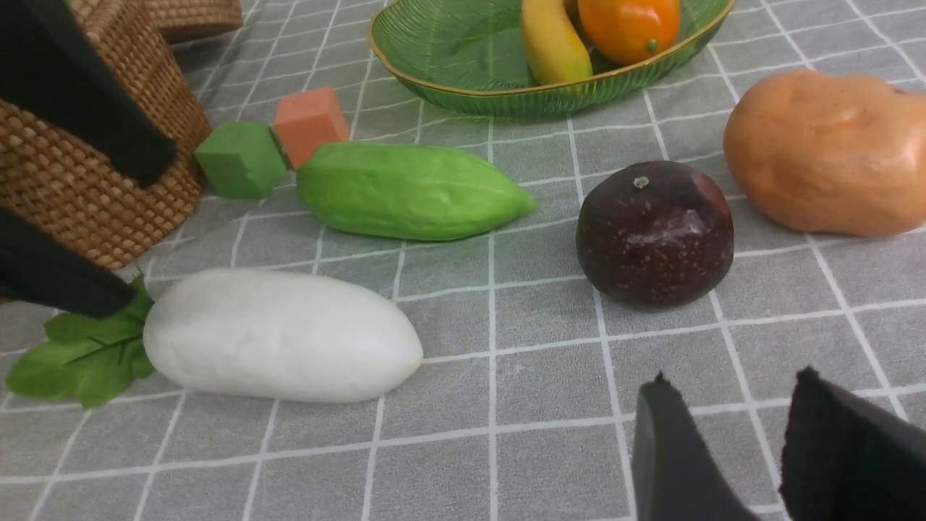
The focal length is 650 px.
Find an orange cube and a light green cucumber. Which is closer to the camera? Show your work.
Orange cube: pixel (309, 124), depth ≈ 40.5 cm
Light green cucumber: pixel (416, 192), depth ≈ 31.5 cm
Compare the depths: 31.5 < 40.5
Answer: light green cucumber
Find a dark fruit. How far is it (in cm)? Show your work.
Pixel: (654, 230)
Endpoints: (576, 245), (733, 224)
Span in the image = sqrt((733 - 576)^2 + (245 - 224)^2) = 158 px
True span ≈ 6.2 cm
Depth = focal length * true span / span in the image = 650 * 6.2 / 158 = 25.5 cm
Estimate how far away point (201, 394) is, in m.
0.30
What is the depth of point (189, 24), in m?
0.50
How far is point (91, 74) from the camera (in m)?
0.23
